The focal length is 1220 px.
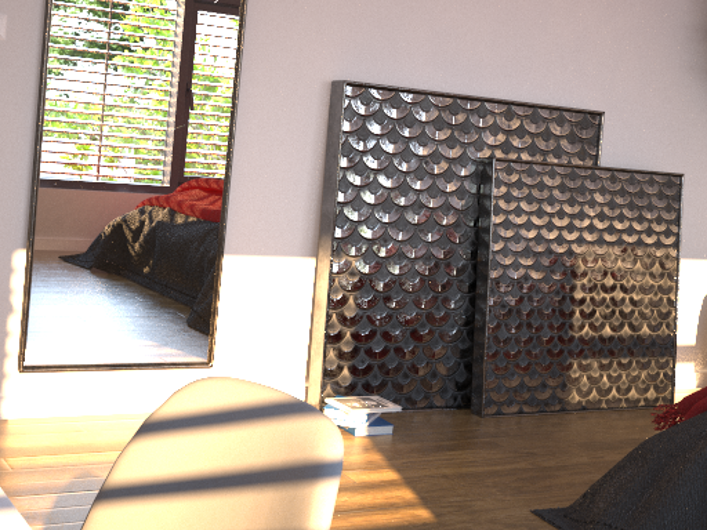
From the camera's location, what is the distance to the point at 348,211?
4543 mm

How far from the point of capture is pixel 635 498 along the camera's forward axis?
345 cm

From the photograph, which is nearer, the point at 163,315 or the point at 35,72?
the point at 35,72

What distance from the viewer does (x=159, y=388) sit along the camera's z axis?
14.5ft

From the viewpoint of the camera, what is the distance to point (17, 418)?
4183 mm

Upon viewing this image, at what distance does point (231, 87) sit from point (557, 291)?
1.57 m

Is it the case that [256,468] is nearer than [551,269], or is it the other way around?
[256,468]

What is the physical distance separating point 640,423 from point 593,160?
1.11 meters

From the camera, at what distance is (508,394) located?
483 cm

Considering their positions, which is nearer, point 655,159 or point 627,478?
point 627,478

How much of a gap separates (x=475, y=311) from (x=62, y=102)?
1.76 metres

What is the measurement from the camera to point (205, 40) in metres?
4.27

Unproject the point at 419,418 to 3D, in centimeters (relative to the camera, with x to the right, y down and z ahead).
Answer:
(25, 59, 467)

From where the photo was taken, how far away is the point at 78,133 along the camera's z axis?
13.5 ft

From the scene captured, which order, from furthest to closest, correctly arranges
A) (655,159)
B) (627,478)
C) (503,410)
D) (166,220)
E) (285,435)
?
(655,159), (503,410), (166,220), (627,478), (285,435)

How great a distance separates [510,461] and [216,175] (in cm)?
144

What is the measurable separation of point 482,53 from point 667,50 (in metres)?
0.99

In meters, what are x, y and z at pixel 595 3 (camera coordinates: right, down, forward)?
(1.02, -1.10, 5.06)

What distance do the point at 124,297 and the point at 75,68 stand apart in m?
0.80

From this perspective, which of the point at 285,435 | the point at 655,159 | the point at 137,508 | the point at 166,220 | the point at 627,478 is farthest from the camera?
the point at 655,159

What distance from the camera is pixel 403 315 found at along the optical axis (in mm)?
4711

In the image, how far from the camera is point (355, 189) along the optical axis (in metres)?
4.55

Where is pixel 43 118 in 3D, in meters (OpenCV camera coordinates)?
(-1.00, -0.48, 4.05)
